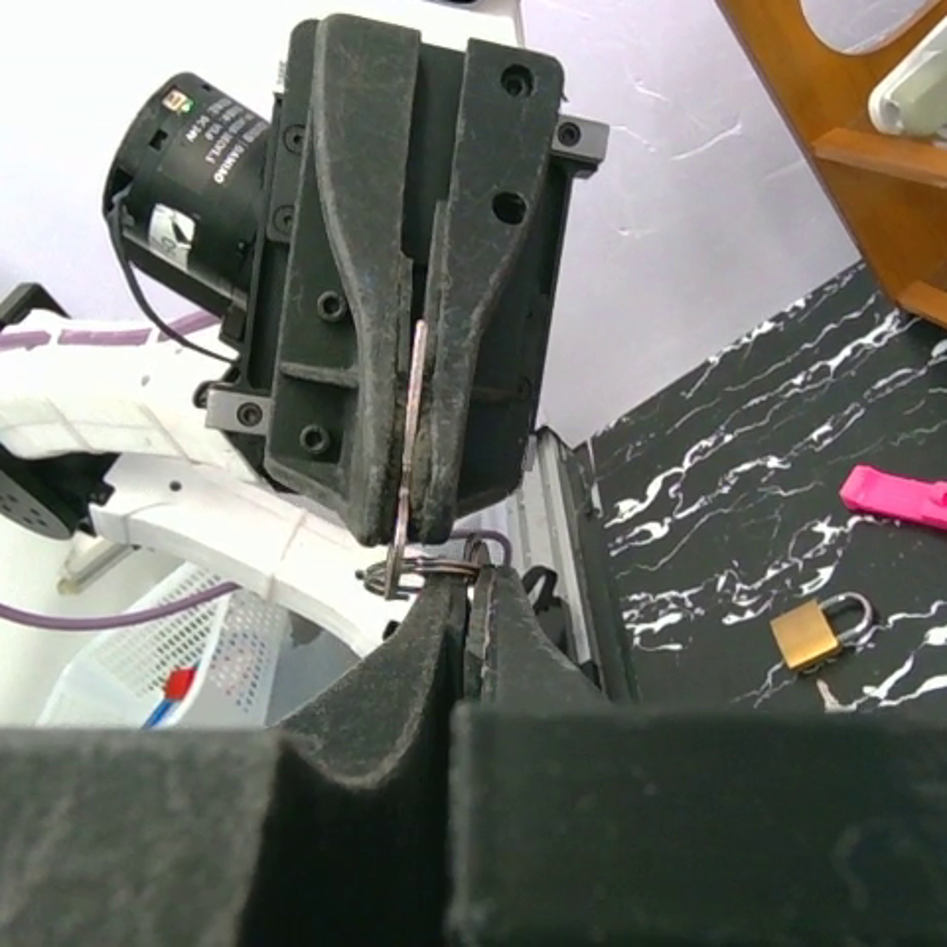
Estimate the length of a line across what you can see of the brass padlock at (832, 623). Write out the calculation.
Actual size ≈ 5.8 cm
Opposite edges: (779, 650), (869, 605)
Size in the image = √((869 - 779)² + (650 - 605)²) = 101 px
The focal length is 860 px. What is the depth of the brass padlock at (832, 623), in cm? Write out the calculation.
Depth = focal length × actual size / size in the image = 860 × 5.8 / 101 = 49.4 cm
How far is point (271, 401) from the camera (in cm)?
19.3
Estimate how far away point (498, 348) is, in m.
0.20
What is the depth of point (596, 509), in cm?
72.0
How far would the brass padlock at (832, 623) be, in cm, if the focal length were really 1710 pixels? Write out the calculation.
Depth = focal length × actual size / size in the image = 1710 × 5.8 / 101 = 98.2 cm
